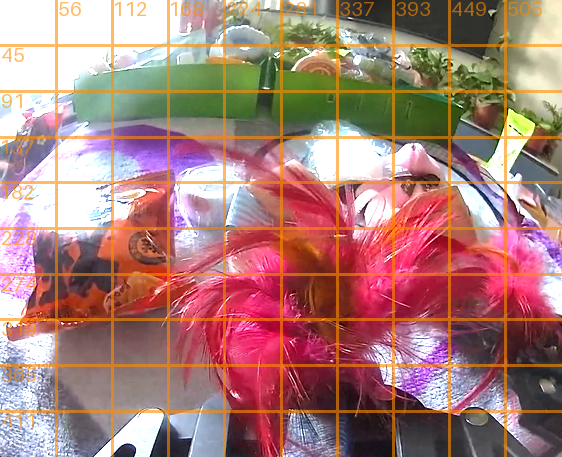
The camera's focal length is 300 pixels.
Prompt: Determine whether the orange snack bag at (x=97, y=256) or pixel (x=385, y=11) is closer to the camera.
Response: The orange snack bag at (x=97, y=256).

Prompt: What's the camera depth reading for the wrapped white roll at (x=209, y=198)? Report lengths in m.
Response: Around 0.175 m.

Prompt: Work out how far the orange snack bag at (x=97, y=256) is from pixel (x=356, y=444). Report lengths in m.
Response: Around 0.124 m.

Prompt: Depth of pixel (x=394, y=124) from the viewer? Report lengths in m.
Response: Around 0.374 m.

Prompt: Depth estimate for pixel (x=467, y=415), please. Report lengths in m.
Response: Around 0.056 m.

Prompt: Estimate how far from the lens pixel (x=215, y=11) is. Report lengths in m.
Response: Around 1.915 m.

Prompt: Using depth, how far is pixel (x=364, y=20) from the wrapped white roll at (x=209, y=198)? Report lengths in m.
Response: Around 1.846 m.

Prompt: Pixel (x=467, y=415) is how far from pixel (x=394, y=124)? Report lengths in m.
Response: Around 0.387 m.

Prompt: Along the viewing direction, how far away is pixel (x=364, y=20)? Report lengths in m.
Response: Around 1.441 m.

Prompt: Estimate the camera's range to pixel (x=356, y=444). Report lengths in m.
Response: Around 0.059 m.

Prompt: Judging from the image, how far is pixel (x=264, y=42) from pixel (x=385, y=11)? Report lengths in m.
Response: Around 1.498 m.

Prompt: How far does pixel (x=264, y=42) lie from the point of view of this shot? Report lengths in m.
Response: Around 0.386 m.

